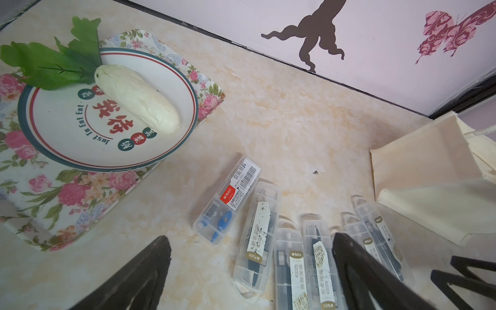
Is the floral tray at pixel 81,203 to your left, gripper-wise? Yes
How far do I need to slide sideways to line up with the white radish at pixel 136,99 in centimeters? 14cm to the left
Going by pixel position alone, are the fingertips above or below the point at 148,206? Below
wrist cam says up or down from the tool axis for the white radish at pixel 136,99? Up
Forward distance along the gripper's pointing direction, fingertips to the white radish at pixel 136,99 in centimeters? About 16cm
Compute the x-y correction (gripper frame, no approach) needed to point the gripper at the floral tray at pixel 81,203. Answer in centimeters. 19cm to the left, then 5cm down
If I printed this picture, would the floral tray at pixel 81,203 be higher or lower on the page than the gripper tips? Higher
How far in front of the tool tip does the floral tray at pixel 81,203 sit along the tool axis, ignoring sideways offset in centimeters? About 9cm
